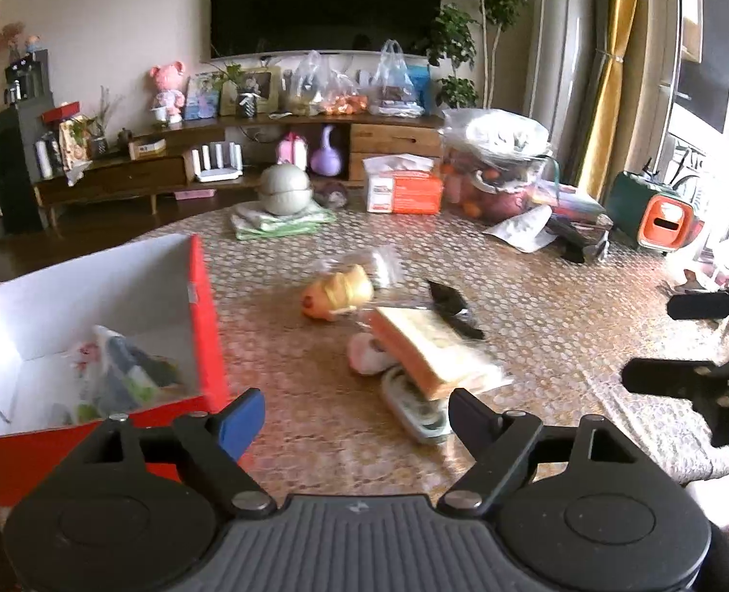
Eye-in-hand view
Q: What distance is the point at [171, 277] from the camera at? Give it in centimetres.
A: 33.9 cm.
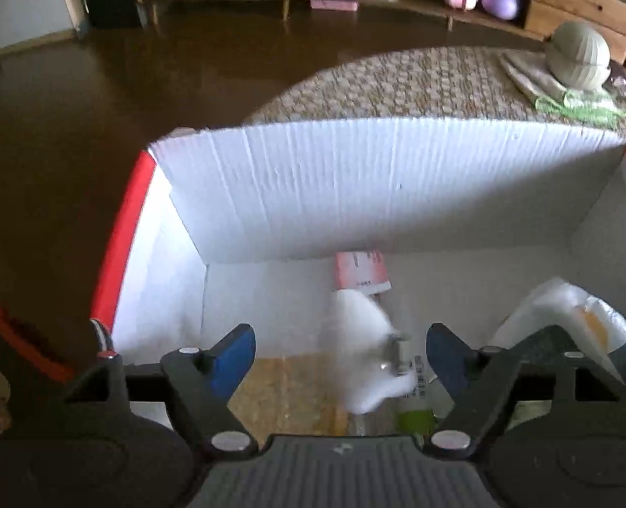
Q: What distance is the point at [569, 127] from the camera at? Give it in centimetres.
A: 16.0 cm.
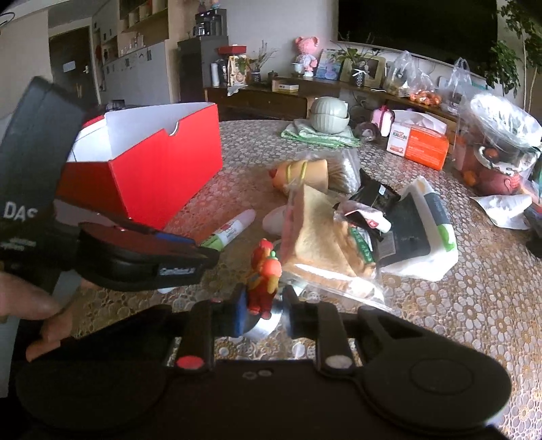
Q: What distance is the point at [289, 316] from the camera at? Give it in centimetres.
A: 9.6 cm.
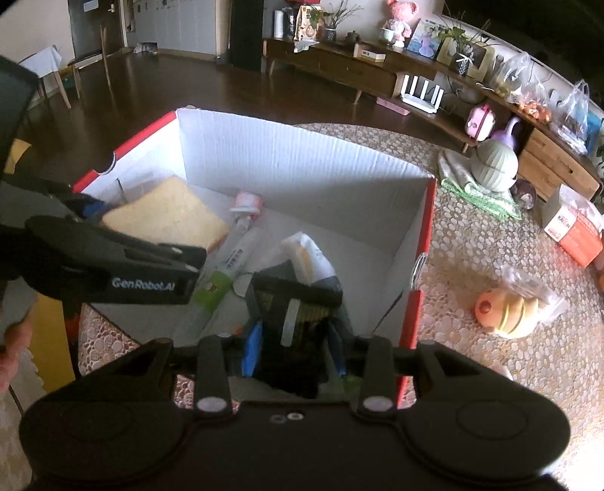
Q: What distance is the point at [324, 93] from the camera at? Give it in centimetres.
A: 182.4 cm.
